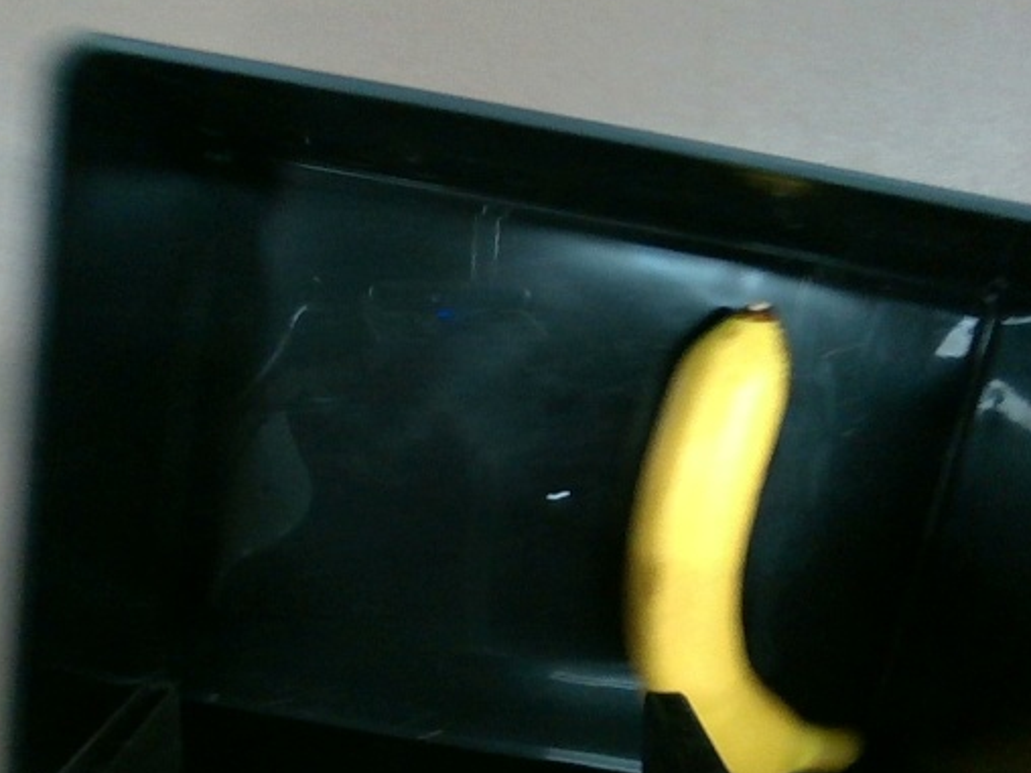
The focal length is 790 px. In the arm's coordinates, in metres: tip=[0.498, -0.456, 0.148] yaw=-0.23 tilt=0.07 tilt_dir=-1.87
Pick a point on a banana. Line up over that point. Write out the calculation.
Banana: pixel (709, 453)
Going straight down, the gripper lands at: (436, 536)
Error right in the image ≈ 0.095 m
Error up in the image ≈ 0.038 m
Image right, in the arm's axes = (cos(yaw), sin(yaw)) = (cos(-0.23), sin(-0.23)) = (0.974, -0.228)
Image up, in the arm's axes = (-sin(yaw), cos(yaw)) = (0.228, 0.974)
Move = error right × image right + error up × image up = 0.095 × (0.974, -0.228) + 0.038 × (0.228, 0.974) = (0.101, 0.015) m
Goal = tip + move = (0.498, -0.456) + (0.101, 0.015) = (0.599, -0.441) m
Distance to move = √(0.101² + 0.015²) = 0.102 m
Lined up to begin with (within 0.02 m)? 0.102 ≥ 0.02, so no
